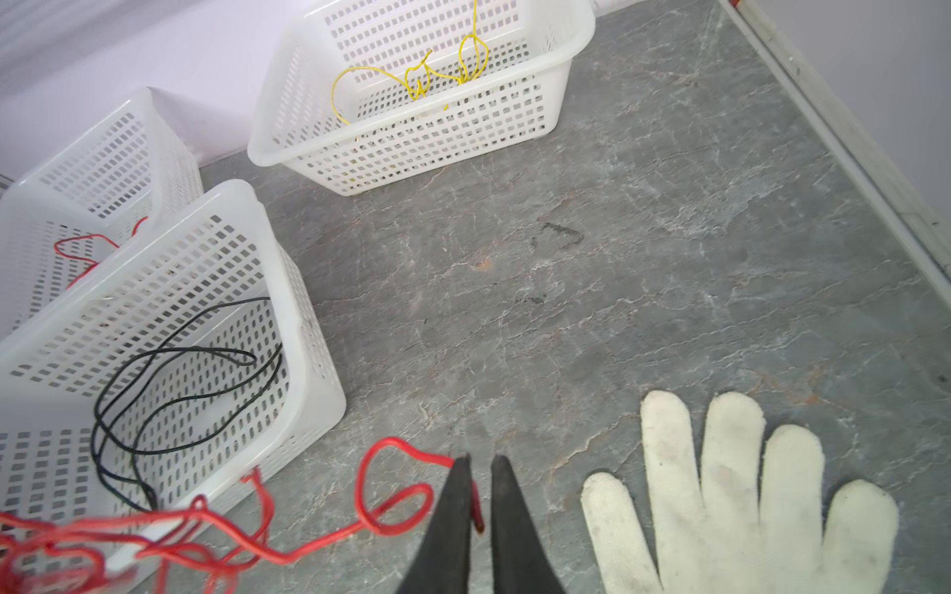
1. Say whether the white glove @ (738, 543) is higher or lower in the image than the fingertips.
lower
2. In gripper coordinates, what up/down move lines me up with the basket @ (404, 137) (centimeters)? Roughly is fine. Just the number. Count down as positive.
-6
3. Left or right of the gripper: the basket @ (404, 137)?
left
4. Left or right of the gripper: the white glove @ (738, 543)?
right
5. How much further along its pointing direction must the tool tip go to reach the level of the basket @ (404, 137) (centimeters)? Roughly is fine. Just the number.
30
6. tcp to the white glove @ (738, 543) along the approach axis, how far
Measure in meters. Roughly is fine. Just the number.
0.05
